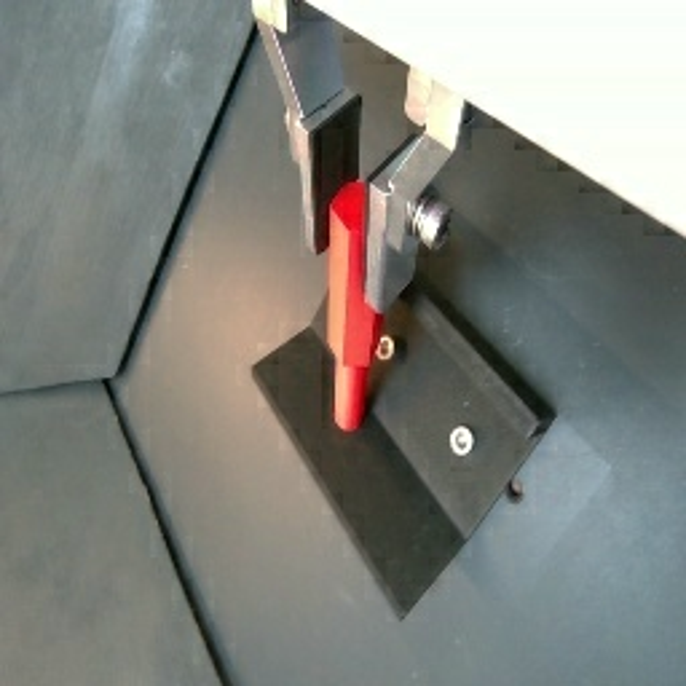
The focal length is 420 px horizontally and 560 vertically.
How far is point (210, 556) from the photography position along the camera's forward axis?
0.291 m

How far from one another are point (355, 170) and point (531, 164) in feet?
0.300

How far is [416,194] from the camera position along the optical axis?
109 mm

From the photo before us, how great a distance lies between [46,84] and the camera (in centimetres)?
29.1

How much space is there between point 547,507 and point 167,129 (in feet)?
0.987

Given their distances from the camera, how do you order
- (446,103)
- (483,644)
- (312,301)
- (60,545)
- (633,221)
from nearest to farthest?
(446,103) → (633,221) → (483,644) → (312,301) → (60,545)

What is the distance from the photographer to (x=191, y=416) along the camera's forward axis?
12.22 inches

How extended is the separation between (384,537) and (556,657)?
7.8 centimetres

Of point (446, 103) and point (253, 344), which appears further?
point (253, 344)

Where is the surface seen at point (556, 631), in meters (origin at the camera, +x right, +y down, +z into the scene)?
(0.092, 0.090, 0.172)

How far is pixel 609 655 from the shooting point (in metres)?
0.161

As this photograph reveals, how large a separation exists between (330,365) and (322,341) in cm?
1.3

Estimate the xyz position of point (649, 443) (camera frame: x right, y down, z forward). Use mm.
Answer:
(120, 29, 158)

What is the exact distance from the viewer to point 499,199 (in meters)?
0.194

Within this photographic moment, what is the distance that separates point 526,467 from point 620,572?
0.141ft

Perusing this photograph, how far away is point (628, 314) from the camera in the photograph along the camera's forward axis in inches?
6.46

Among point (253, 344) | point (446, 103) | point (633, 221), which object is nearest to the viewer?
point (446, 103)

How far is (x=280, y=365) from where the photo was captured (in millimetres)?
228

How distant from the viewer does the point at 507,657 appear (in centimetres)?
18.1

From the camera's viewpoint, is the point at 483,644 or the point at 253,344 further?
the point at 253,344

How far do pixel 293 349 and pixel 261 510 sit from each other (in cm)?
8.7

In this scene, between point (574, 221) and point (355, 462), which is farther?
point (355, 462)

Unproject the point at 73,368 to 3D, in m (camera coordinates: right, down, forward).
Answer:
(-0.225, 0.017, 0.356)
